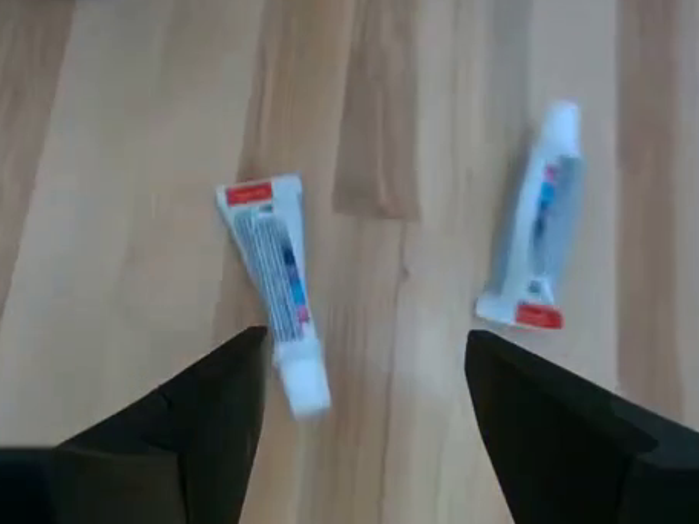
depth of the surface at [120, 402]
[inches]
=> 7.7in.
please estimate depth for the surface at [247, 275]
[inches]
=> 8.3in.
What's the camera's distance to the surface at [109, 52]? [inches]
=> 9.0in.
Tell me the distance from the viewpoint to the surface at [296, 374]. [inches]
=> 7.2in.
